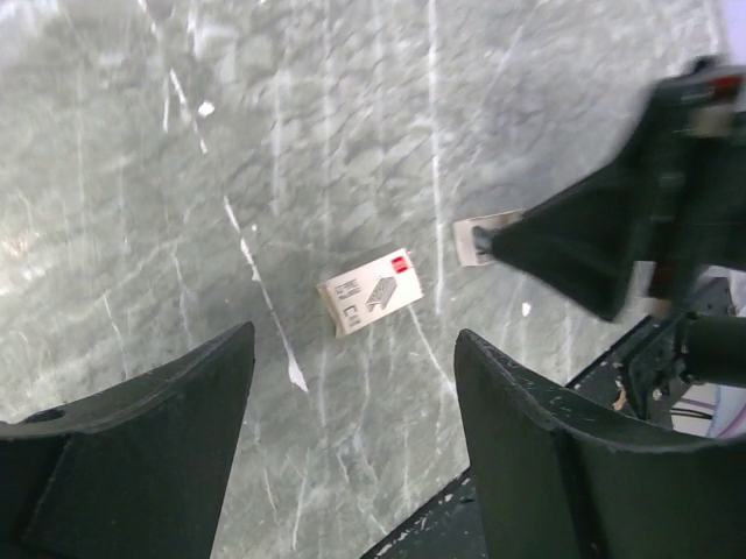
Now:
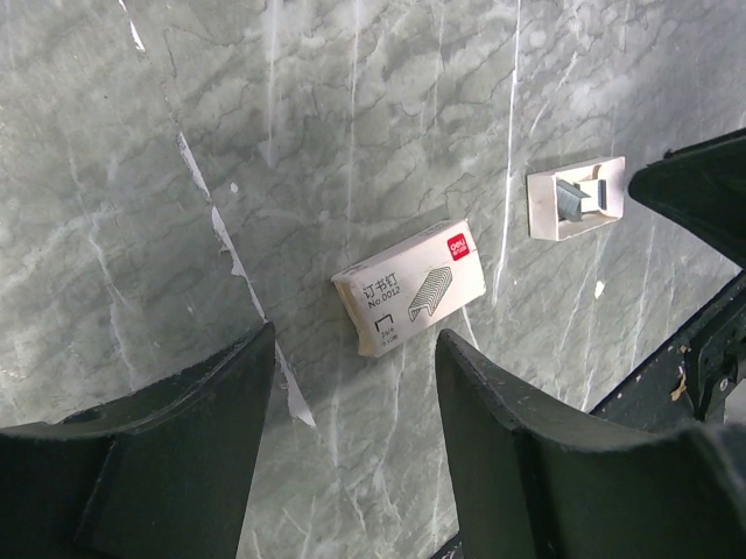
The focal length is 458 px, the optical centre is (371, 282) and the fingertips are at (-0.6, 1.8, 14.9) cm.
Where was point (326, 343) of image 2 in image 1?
[315, 331]
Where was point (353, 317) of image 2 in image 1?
[331, 312]
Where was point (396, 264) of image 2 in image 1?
[357, 274]
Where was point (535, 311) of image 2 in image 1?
[472, 322]
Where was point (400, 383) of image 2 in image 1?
[369, 367]
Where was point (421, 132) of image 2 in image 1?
[372, 195]
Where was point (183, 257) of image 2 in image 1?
[223, 268]
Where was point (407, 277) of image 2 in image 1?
[365, 282]
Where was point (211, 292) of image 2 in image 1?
[239, 291]
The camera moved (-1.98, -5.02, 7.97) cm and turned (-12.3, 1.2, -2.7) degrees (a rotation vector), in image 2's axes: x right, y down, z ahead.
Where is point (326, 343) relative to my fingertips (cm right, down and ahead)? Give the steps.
Match in image 1: (315, 331)
Lens distortion: small
Corrected for the turn = (315, 331) rotated by (12.3, -1.2, 2.7) degrees = (305, 229)
Disparity in y = 229 − 343 = -114 px
Pixels from centre = 229 − 282 = -53 px
Depth = (focal length × move down − pixels from centre × move ahead) ÷ disparity = (458 × (-5.02) − (-53) × 7.97) ÷ (-114) = (-2299.16 − (-422.41)) ÷ (-114) = -1876.75 ÷ (-114) = 16.5 cm
Right of the camera = (x − centre x) × depth ÷ focal length = (326 − 371) × 16.5 ÷ 458 = -1.6 cm
Down from the camera = (y − centre y) × depth ÷ focal length = (343 − 282) × 16.5 ÷ 458 = 2.2 cm
Offset = (right, down, depth) − fingertips = (-1.6, 2.2, 16.5) − (-0.6, 1.8, 14.9) = (-1.0, 0.4, 1.6) cm
Is that point where the fingertips would close? maybe
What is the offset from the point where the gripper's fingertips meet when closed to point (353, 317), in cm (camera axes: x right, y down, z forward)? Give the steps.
Match in image 1: (331, 312)
Lens distortion: small
Corrected for the turn = (331, 312) rotated by (12.3, -1.2, 2.7) degrees = (322, 211)
Disparity in y = 211 − 317 = -106 px
Pixels from centre = 211 − 282 = -71 px
Depth = (focal length × move down − pixels from centre × move ahead) ÷ disparity = (458 × (-5.02) − (-71) × 7.97) ÷ (-106) = (-2299.16 − (-565.87)) ÷ (-106) = -1733.29 ÷ (-106) = 16.4 cm
Right of the camera = (x − centre x) × depth ÷ focal length = (353 − 371) × 16.4 ÷ 458 = -0.6 cm
Down from the camera = (y − centre y) × depth ÷ focal length = (317 − 282) × 16.4 ÷ 458 = 1.3 cm
Offset = (right, down, depth) − fingertips = (-0.6, 1.3, 16.4) − (-0.6, 1.8, 14.9) = (0.0, -0.5, 1.5) cm
Is that point where the fingertips would close? maybe
